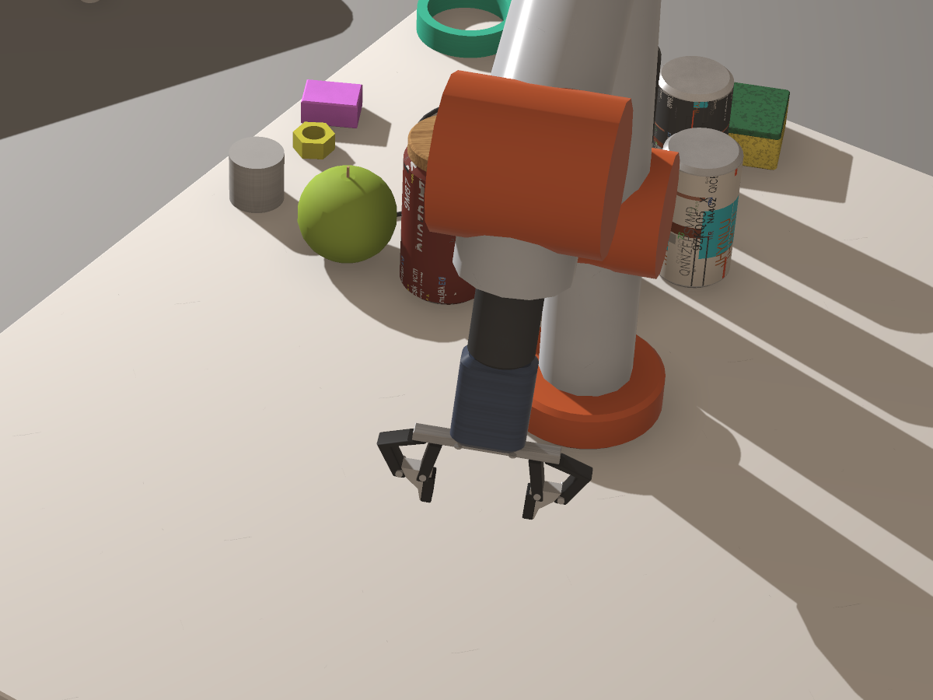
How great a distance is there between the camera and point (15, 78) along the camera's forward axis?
372.6 centimetres

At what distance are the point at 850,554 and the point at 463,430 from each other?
507 mm

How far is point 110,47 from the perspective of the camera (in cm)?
379.1

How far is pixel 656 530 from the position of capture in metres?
2.223

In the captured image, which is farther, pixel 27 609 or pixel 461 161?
pixel 27 609

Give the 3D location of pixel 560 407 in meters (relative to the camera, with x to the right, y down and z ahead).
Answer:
(0.072, 0.044, 2.276)

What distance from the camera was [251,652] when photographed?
6.908 feet

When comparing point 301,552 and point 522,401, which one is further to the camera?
point 301,552

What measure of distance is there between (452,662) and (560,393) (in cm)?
27.5

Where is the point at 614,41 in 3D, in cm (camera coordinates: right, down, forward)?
(8.9, -18.6, 178.0)

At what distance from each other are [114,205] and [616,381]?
1365 millimetres

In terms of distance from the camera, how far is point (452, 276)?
239.9cm

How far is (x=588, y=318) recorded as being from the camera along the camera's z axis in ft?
7.345

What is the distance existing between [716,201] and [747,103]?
23.1cm

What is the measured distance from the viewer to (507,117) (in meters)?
1.690

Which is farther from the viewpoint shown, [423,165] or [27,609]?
[423,165]

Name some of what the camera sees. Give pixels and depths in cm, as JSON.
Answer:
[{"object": "can", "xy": [703, 207], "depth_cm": 239.8}, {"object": "nut", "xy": [313, 140], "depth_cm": 257.0}]

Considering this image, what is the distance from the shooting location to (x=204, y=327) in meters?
2.389
